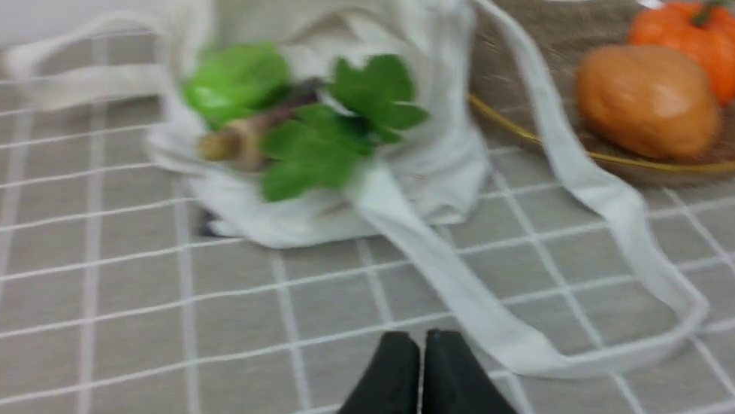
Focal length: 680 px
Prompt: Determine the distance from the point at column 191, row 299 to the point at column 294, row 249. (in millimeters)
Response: 59 millimeters

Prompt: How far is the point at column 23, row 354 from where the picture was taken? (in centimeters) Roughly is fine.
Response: 32 centimeters

